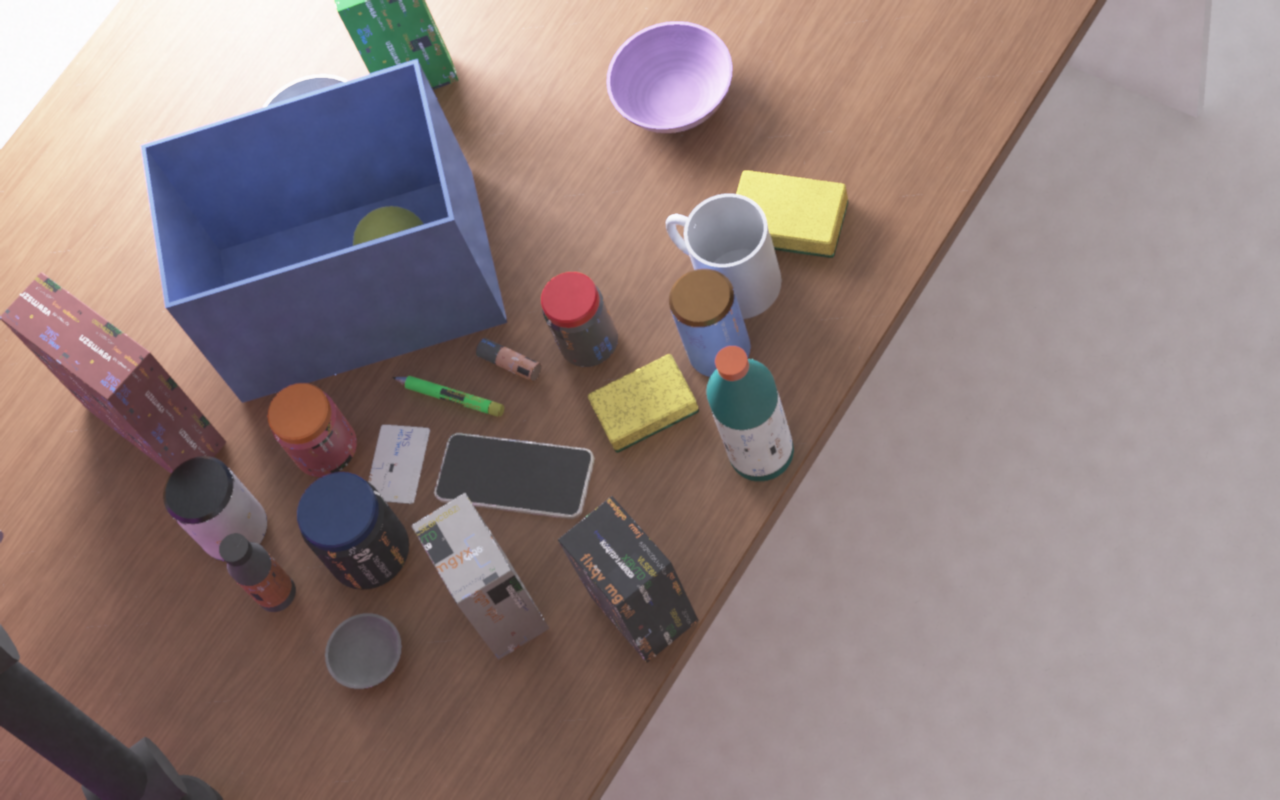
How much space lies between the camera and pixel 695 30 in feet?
7.917

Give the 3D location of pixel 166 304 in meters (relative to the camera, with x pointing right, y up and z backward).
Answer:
(-0.468, 0.094, -2.171)

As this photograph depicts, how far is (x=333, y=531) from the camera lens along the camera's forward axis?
7.040 ft

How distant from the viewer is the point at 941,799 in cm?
264.8

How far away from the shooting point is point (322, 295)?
7.268 feet

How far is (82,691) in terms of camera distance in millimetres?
2251

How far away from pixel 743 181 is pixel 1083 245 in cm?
77.5

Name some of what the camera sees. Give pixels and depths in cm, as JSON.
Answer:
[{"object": "bowl", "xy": [363, 651], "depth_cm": 220.7}]

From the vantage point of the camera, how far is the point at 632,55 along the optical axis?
2.428m

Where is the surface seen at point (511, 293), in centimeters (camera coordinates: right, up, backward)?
(-13.8, 11.4, -236.0)

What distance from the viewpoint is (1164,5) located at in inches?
110.40

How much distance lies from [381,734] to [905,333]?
105.8cm

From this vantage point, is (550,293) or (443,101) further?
(443,101)

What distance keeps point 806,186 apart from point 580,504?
414 millimetres

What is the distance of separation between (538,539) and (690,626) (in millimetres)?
188

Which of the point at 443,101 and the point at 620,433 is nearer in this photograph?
the point at 620,433

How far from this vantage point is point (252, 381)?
7.644 ft

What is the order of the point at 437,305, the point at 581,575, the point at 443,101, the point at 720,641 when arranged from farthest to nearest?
the point at 720,641, the point at 443,101, the point at 437,305, the point at 581,575
